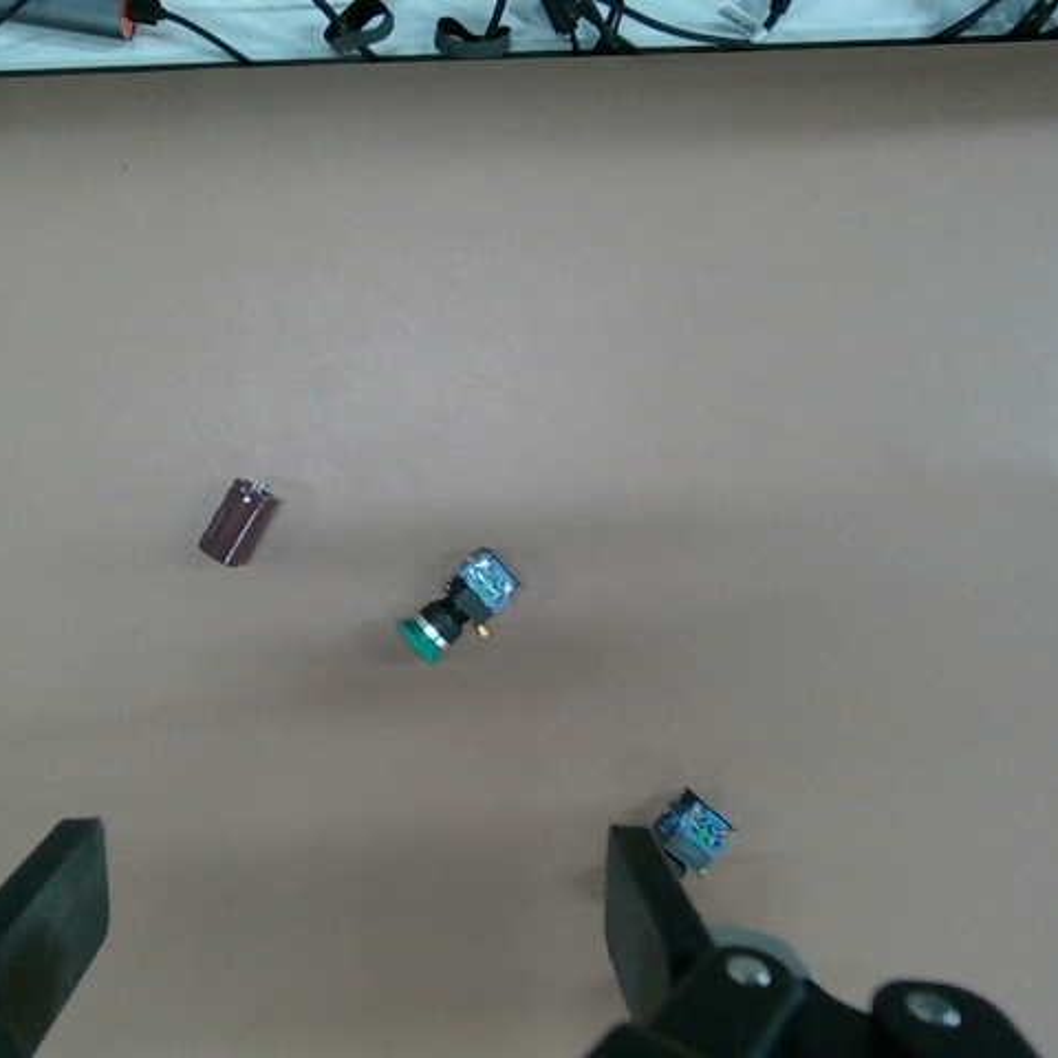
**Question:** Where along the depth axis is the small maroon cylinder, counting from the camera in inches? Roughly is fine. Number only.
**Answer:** 21

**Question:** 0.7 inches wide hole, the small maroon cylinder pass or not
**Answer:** Nope.

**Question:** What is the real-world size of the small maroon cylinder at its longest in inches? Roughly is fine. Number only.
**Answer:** 2

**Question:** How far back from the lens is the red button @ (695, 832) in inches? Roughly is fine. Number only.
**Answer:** 22

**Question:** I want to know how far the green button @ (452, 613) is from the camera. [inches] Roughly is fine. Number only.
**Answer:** 22

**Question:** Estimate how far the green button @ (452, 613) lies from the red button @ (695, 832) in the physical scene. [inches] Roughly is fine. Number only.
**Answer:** 8

